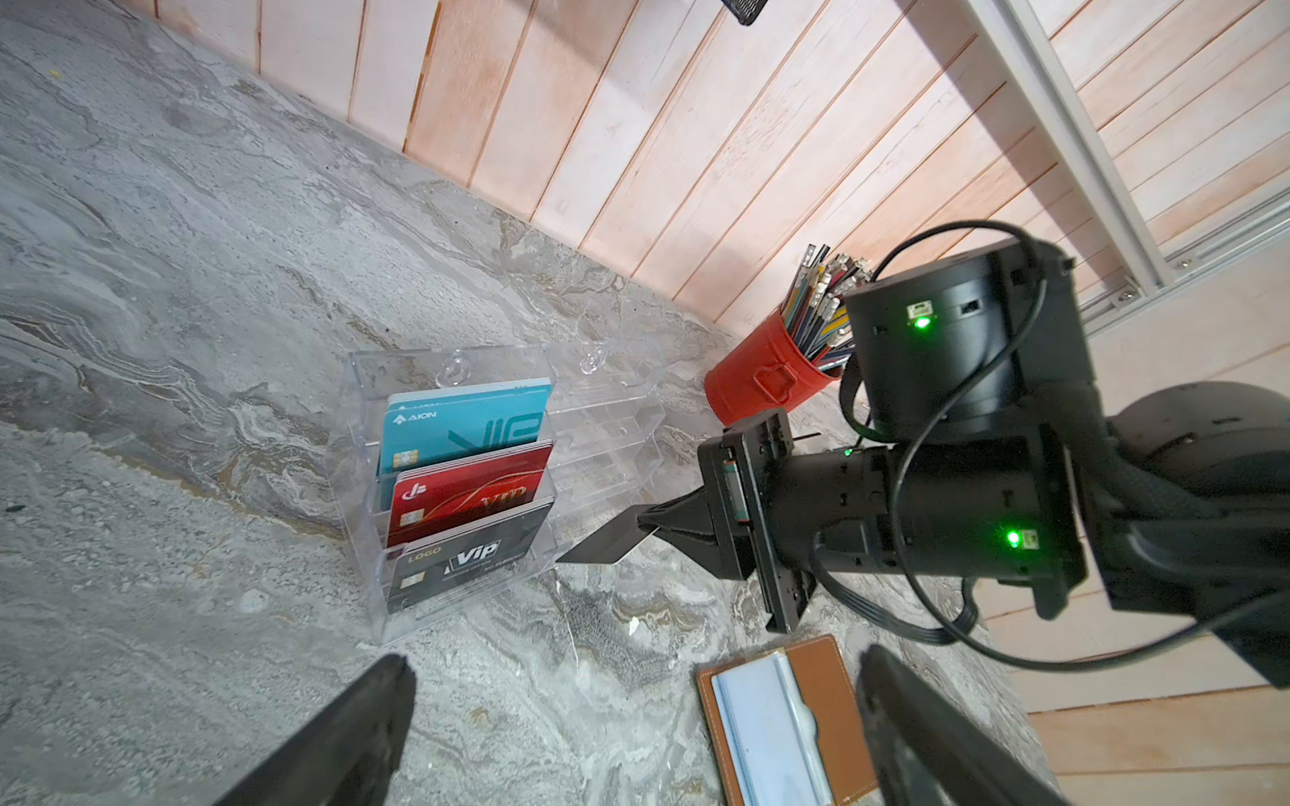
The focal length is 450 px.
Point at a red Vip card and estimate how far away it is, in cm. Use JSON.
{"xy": [450, 494], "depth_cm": 22.7}
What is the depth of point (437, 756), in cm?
22.3
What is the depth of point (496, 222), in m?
0.454
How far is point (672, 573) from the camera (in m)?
0.363
